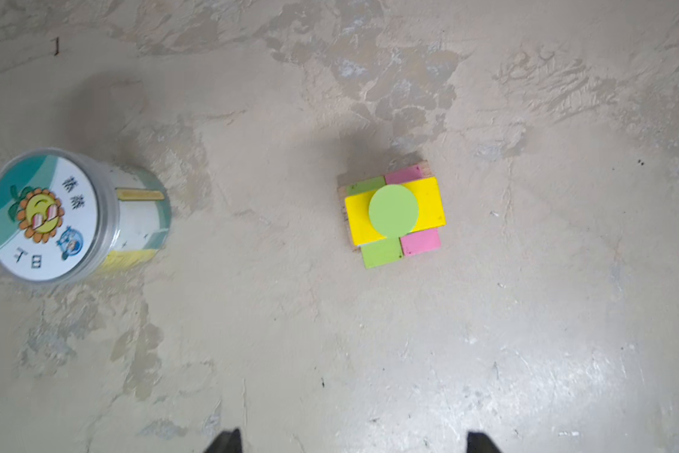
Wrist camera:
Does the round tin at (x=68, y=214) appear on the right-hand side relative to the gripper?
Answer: No
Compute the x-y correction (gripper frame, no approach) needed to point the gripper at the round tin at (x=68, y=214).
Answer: The gripper should go 7.0 in to the left and 1.6 in down.
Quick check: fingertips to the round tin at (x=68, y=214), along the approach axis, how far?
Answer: 6.4 in ahead.
